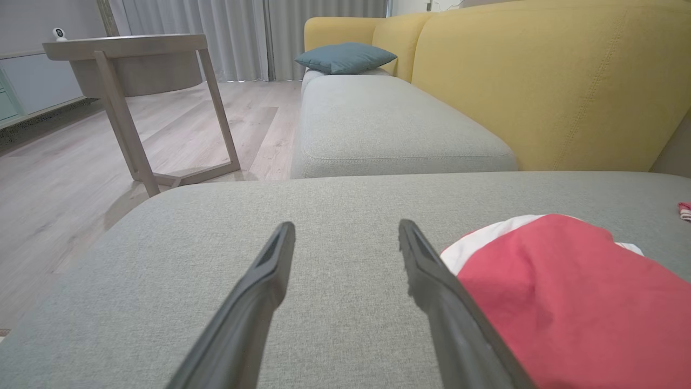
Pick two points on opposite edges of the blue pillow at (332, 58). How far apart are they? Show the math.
Real size ≈ 65.4 cm
Endpoints: (295, 60), (396, 56)
Apparent size = √((396 - 295)² + (60 - 56)²) = 101 px
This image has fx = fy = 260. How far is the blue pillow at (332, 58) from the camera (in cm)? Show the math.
Distance = focal length × real size / apparent size = 260 × 65.4 / 101 = 168.4 cm
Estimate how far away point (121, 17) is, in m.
2.775
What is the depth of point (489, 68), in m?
0.810
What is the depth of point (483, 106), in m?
0.841
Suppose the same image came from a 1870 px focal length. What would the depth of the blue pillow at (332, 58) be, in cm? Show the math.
Distance = focal length × real size / apparent size = 1870 × 65.4 / 101 = 1210.9 cm
